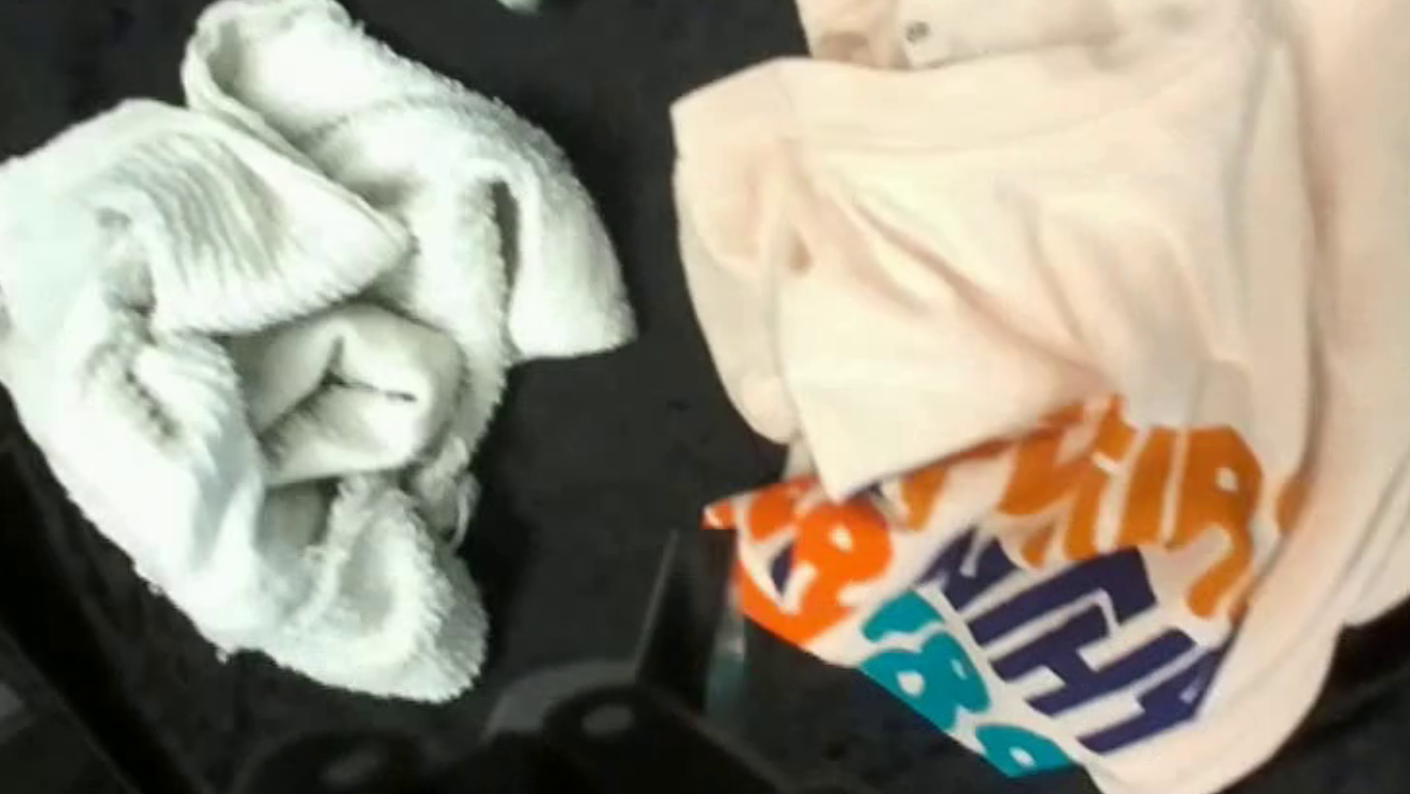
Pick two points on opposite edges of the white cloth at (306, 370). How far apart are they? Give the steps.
Real span ≈ 14.4 cm
Endpoints: (91, 521), (576, 182)
Span in the image = √((576 - 91)² + (521 - 182)²) = 592 px
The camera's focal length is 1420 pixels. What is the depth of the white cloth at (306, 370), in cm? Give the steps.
Depth = focal length × real span / span in the image = 1420 × 14.4 / 592 = 34.5 cm
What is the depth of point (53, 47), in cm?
42.0
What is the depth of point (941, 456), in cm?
29.3
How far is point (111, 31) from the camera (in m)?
0.411
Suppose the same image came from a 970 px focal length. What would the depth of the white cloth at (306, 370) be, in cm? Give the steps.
Depth = focal length × real span / span in the image = 970 × 14.4 / 592 = 23.6 cm
